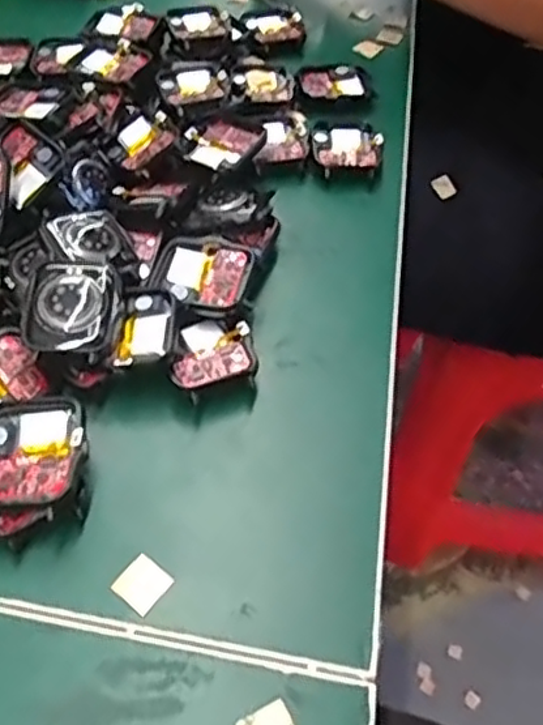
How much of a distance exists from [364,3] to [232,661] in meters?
0.464

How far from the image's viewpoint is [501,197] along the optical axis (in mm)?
567

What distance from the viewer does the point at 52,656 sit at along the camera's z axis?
0.819 feet

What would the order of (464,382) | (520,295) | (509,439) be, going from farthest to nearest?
(509,439) → (464,382) → (520,295)

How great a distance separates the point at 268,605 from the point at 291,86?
0.979 ft

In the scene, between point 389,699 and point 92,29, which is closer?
point 92,29

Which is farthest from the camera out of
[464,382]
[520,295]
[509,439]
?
[509,439]

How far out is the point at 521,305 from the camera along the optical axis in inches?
24.32

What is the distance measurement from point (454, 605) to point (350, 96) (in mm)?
778

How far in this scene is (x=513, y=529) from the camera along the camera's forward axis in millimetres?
959

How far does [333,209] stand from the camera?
390 millimetres

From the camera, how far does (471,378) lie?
33.69 inches

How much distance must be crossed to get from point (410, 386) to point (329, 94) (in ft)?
1.624

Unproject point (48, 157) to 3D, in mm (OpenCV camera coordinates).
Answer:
(-101, -93, 337)

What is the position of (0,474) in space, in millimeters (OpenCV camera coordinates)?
(-95, 39, 270)

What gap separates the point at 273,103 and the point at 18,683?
1.057 ft

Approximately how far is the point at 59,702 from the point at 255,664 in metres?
0.061

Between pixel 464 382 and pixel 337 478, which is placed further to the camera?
pixel 464 382

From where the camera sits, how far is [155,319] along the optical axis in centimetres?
31.1

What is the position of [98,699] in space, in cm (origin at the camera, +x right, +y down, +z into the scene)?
(-5.3, 10.2, 24.3)

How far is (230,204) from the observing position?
1.178 feet

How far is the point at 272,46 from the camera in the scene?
486mm

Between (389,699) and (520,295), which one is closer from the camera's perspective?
(520,295)
